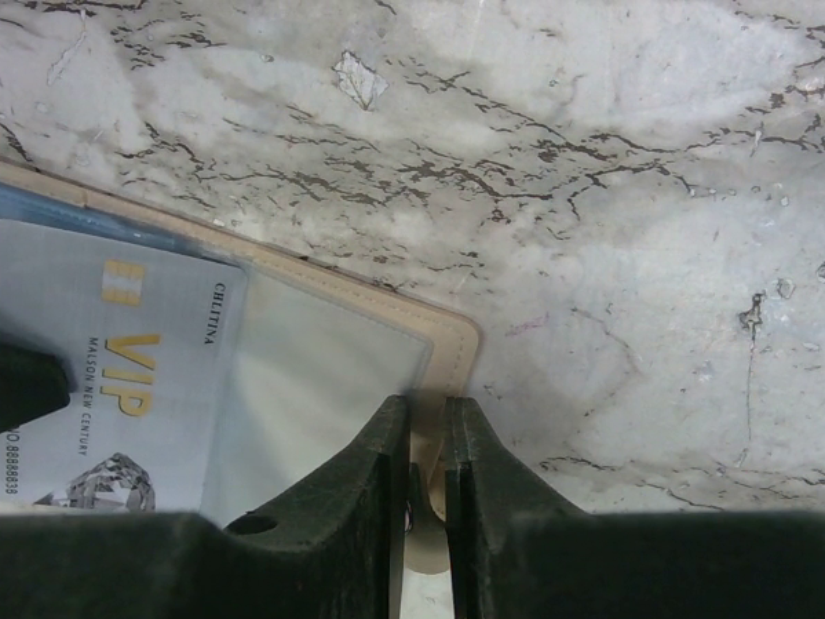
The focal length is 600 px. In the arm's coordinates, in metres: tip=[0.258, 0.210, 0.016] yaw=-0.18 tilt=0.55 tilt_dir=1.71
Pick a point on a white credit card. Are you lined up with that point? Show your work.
White credit card: at (123, 306)
Where the gripper would land: (433, 401)
Error right in the picture ≈ -0.075 m
Error up in the picture ≈ 0.025 m
Picture right, in the arm's axes = (cos(yaw), sin(yaw)) = (cos(-0.18), sin(-0.18)) = (0.984, -0.179)
Picture up, in the arm's axes = (-sin(yaw), cos(yaw)) = (0.179, 0.984)
Move = error right × picture right + error up × picture up = -0.075 × (0.984, -0.179) + 0.025 × (0.179, 0.984) = (-0.069, 0.038) m
Target = tip + move = (0.258, 0.210) + (-0.069, 0.038) = (0.189, 0.248) m
Length of the move = √((-0.069)² + 0.038²) = 0.079 m
Lined up (within 0.02 m)? 0.079 ≥ 0.02, so no
